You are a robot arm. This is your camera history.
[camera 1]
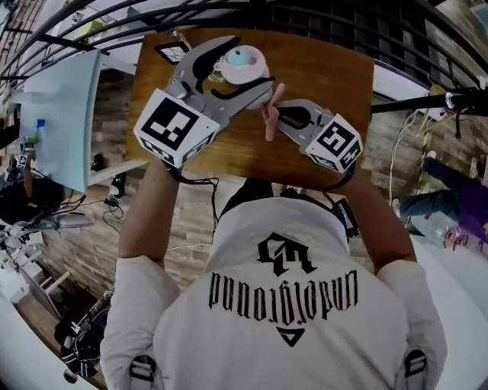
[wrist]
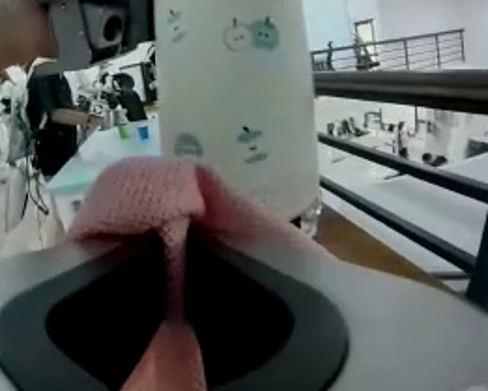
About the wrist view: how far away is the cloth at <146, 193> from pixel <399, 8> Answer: 6.57 meters
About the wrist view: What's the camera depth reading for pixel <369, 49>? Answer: 5.11 meters
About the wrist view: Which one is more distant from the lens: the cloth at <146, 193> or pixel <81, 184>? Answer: pixel <81, 184>
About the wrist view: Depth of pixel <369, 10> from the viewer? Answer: 4.75 meters
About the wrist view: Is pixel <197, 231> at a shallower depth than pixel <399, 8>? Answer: yes
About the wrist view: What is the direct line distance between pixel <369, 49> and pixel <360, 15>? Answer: 0.71 meters
